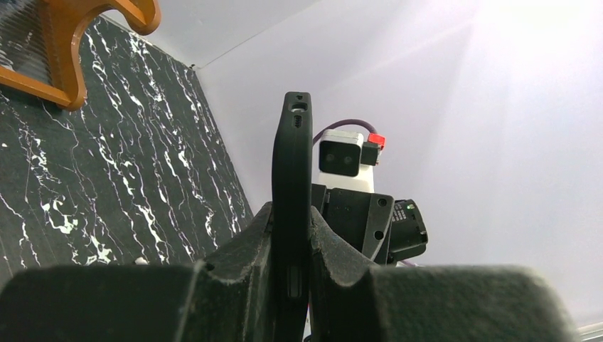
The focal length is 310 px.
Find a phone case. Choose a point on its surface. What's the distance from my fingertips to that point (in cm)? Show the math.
Where the fingertips would meet: at (291, 210), depth ≈ 14.9 cm
Phone case: at (291, 157), depth ≈ 9.7 cm
Forward = object depth - fingertip depth = 9.7 - 14.9 = -5.2 cm
Right of the fingertips ≈ 0.1 cm
Down from the fingertips ≈ -2.3 cm
Straight-line distance = √(forward² + right² + down²) = √((-5.2)² + 0.1² + (-2.3)²) = 5.7 cm
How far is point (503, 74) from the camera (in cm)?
72.4
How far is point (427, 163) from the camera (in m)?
0.776
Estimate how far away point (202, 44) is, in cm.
82.8
